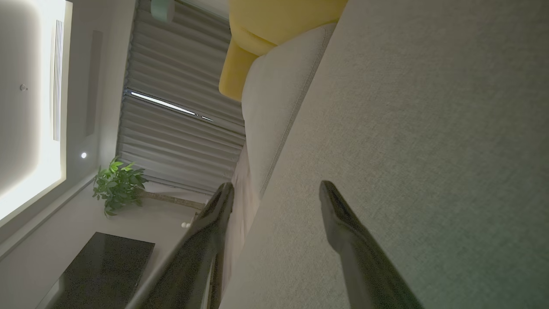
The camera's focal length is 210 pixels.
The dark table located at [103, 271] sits 2.10 m from the camera.
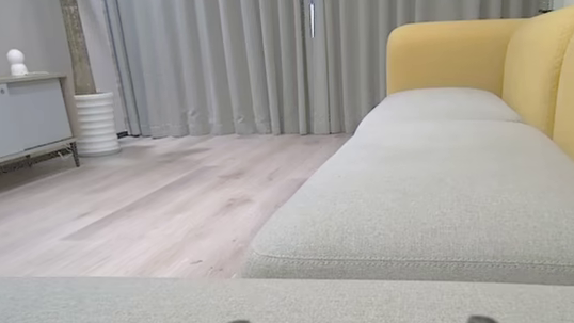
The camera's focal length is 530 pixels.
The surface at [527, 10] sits 3.43 m from the camera.
